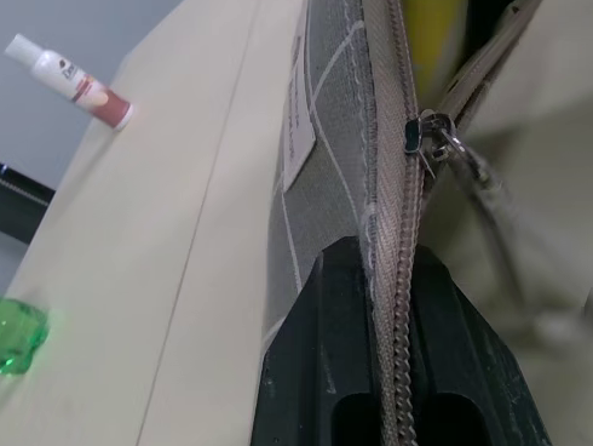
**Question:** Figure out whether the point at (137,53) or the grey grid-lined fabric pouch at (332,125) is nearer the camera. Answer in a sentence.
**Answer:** Weighing the grey grid-lined fabric pouch at (332,125) against the point at (137,53) for camera distance, the nearer is the grey grid-lined fabric pouch at (332,125).

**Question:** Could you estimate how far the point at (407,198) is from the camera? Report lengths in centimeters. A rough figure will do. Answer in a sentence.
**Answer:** Measured from the camera, the point at (407,198) is 7 centimeters away.

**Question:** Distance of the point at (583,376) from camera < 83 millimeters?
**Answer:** No

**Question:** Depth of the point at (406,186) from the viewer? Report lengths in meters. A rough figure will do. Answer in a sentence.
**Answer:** Looking through the camera, the point at (406,186) is about 0.07 meters away.

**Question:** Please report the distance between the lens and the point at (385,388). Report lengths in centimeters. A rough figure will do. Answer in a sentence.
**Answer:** The depth of the point at (385,388) is 6 centimeters.

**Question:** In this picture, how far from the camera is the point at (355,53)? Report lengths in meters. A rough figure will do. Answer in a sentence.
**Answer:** The point at (355,53) has a depth from the camera of 0.09 meters.

